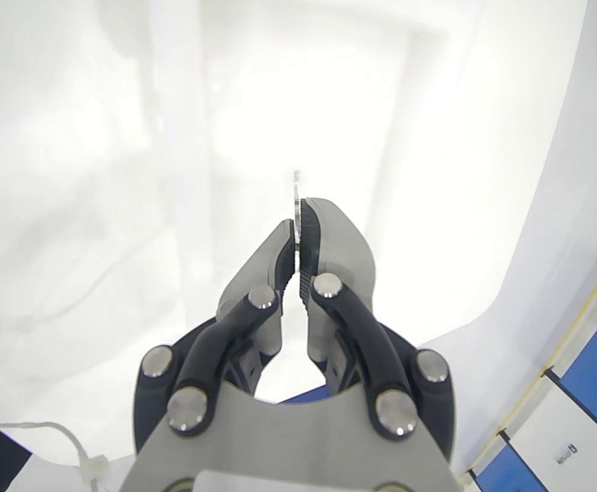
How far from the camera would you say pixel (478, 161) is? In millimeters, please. Close to 252 mm.
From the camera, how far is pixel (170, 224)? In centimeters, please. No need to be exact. Estimated at 20 cm.
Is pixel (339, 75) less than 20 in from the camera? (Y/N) Y
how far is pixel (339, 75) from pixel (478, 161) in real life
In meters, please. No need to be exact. Close to 0.16 m.
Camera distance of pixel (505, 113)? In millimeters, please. Roughly 231 mm.
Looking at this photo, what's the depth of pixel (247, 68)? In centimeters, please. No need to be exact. Close to 15 cm.
